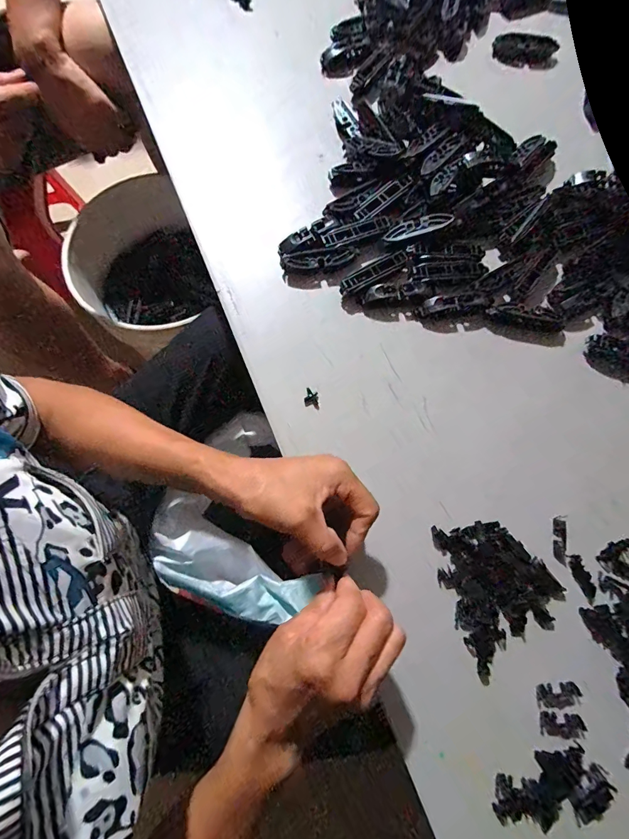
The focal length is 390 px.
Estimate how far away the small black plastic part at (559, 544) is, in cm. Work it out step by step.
Endpoints: (559, 516), (559, 563)
Physical size ≈ 4.3 cm
Apparent size = 563 − 516 = 47 px
Depth = focal length × physical size ÷ apparent size = 390 × 4.3 ÷ 47 = 35.7 cm
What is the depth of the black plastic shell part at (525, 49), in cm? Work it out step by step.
Endpoints: (492, 43), (558, 49)
Physical size ≈ 8.4 cm
Apparent size = √((558 − 492)² + (49 − 43)²) = 66 px
Depth = focal length × physical size ÷ apparent size = 390 × 8.4 ÷ 66 = 49.6 cm
